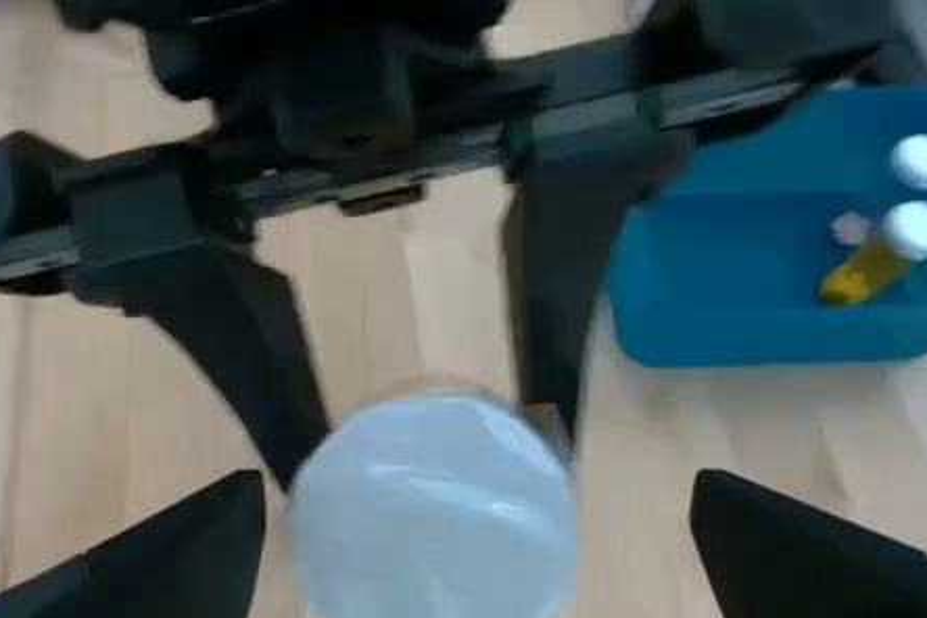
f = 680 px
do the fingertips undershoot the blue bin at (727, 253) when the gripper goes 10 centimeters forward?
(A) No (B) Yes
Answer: B
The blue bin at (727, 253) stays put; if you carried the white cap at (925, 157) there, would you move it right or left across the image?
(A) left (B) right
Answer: A
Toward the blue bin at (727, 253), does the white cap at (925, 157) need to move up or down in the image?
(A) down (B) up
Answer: A
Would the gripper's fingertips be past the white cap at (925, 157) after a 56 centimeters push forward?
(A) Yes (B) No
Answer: A
